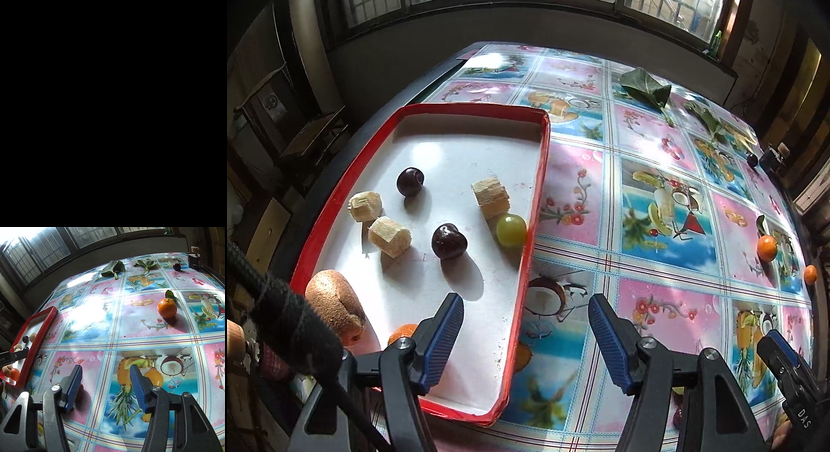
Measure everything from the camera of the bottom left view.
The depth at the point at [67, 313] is 32.5 cm.
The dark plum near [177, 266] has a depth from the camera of 27.6 cm.
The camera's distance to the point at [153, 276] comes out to 30.3 cm.
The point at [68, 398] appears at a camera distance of 6.8 cm.
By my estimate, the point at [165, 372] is 13.4 cm from the camera.
